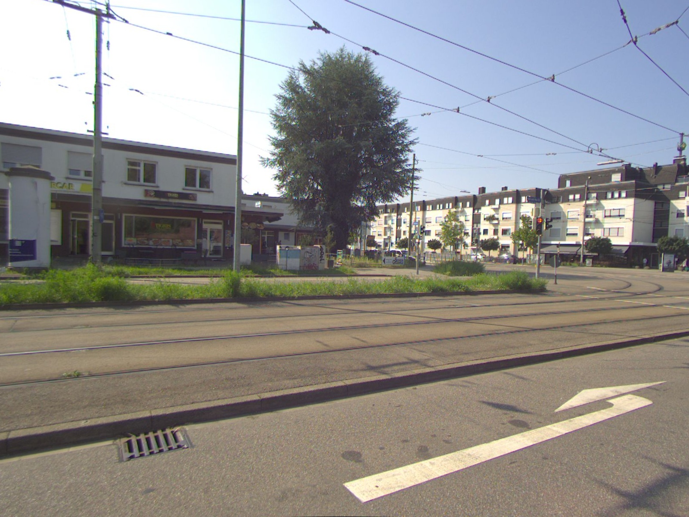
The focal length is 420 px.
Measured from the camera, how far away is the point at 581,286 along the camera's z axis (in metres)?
19.4

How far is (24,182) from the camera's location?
55.6 ft

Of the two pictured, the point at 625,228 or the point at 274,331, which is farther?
the point at 625,228

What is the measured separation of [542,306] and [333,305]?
19.8 ft

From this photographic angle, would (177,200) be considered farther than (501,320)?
Yes

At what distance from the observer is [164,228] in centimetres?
3249

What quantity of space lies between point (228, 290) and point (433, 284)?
6959mm

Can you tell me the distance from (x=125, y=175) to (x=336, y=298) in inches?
759

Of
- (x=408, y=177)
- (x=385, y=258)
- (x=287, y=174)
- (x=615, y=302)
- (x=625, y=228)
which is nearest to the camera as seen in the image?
(x=615, y=302)

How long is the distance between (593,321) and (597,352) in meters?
3.04

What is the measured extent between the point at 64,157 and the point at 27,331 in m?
20.9

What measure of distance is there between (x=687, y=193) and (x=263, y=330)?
249ft

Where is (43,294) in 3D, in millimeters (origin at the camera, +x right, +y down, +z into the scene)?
(-6406, 735, 8998)

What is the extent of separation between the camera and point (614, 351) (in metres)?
6.99

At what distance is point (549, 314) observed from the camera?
416 inches

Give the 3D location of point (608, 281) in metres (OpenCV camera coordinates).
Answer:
(14.81, 1.23, 23.80)

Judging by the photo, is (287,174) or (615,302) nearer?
(615,302)

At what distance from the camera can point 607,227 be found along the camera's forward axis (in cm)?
6609

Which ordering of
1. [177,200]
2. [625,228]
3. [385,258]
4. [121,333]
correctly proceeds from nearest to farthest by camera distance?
1. [121,333]
2. [177,200]
3. [385,258]
4. [625,228]

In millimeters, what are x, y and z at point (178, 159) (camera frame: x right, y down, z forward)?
(-10315, -5936, 26365)

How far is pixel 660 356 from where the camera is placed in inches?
262

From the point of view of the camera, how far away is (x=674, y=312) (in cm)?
1174

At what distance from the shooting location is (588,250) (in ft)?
216
